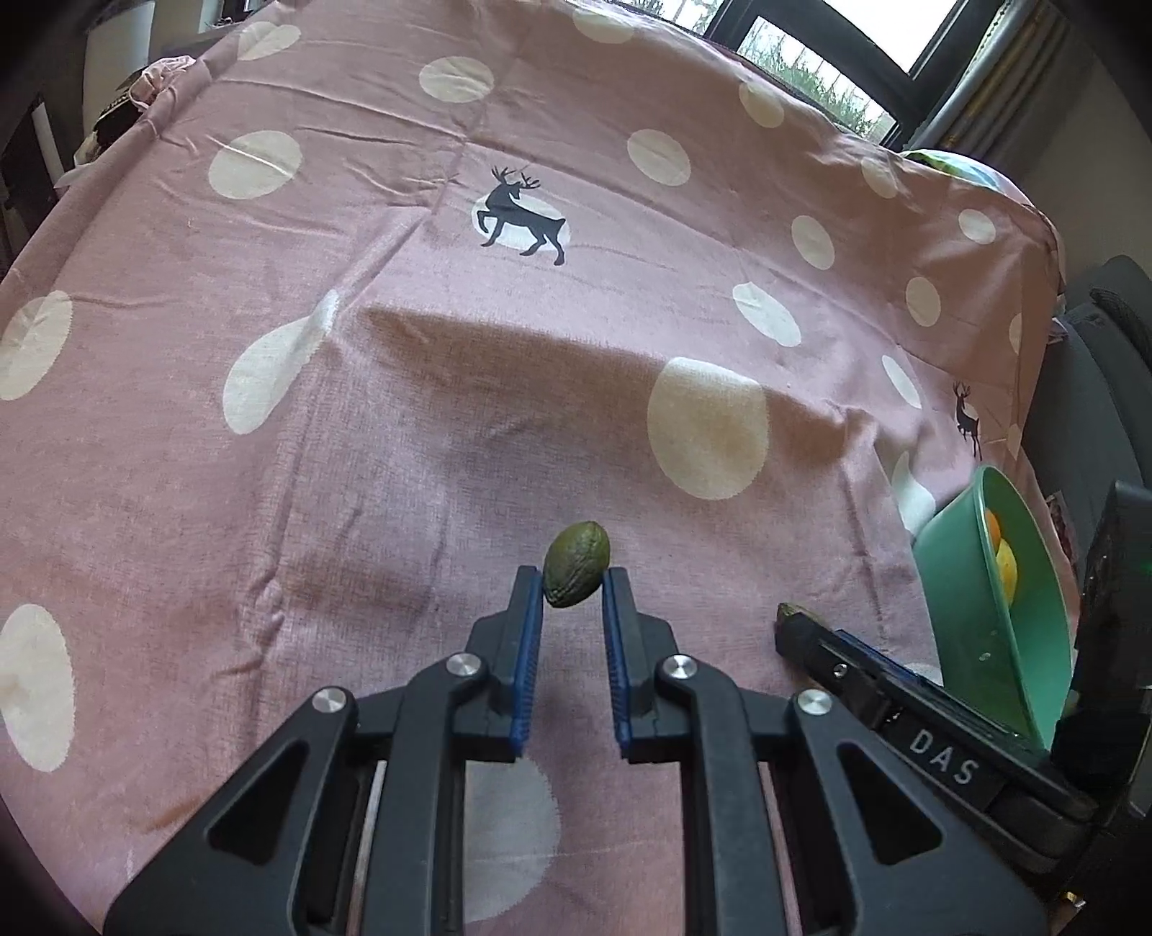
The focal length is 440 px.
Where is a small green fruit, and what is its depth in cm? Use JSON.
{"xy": [577, 557], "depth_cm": 12.4}
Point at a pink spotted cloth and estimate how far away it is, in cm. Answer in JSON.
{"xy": [289, 446], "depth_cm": 11.2}
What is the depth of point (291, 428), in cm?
11.5
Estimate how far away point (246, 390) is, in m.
0.142
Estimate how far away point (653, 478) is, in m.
0.180
